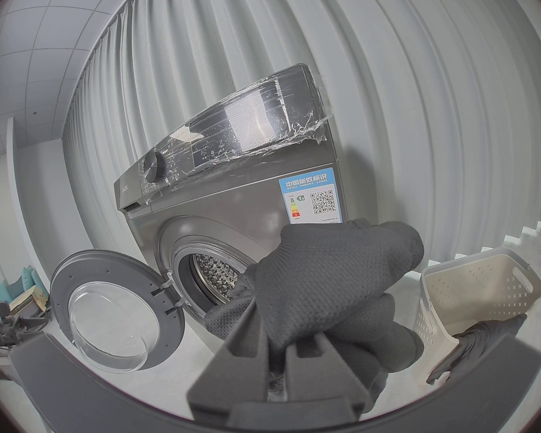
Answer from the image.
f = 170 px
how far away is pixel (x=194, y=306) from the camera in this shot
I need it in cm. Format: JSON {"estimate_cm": 47.5}
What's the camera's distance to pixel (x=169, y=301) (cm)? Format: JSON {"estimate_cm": 44.0}
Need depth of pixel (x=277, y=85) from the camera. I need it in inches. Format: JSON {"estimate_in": 6.4}
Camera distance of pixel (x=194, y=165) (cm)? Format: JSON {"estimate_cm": 23.7}
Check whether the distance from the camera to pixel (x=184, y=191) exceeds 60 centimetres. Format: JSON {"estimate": false}
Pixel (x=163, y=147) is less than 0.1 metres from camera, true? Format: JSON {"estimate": false}
